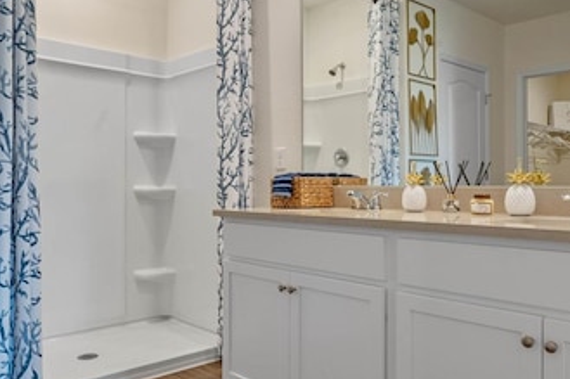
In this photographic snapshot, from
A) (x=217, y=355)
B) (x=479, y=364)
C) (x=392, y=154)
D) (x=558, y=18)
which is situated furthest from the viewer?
(x=217, y=355)

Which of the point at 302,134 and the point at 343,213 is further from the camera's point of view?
the point at 302,134

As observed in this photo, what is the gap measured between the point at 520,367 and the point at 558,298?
0.22 meters

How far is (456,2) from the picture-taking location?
2.19m

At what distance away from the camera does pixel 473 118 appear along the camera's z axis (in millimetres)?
2147

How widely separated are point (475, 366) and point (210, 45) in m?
2.60

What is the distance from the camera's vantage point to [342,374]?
6.10 feet

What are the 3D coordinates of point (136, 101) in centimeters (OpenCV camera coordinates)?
(-104, -62, 368)

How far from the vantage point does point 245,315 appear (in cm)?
226

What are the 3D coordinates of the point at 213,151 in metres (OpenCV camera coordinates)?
(-0.46, -0.24, 3.40)

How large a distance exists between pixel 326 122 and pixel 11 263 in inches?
62.3

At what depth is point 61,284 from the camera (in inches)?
131

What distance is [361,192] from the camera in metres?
2.50

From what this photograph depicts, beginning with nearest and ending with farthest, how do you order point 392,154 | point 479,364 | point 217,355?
point 479,364 < point 392,154 < point 217,355

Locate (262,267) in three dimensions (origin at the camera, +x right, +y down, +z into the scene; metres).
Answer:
(-0.09, 0.32, 2.17)

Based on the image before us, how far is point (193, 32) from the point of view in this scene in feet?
11.7

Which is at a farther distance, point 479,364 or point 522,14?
point 522,14

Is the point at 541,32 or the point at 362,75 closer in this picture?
the point at 541,32

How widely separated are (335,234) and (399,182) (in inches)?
24.7

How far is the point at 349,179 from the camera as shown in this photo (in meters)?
2.60

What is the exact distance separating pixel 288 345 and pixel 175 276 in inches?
73.3

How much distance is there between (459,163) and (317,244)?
2.32ft

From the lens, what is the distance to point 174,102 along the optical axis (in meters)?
3.72
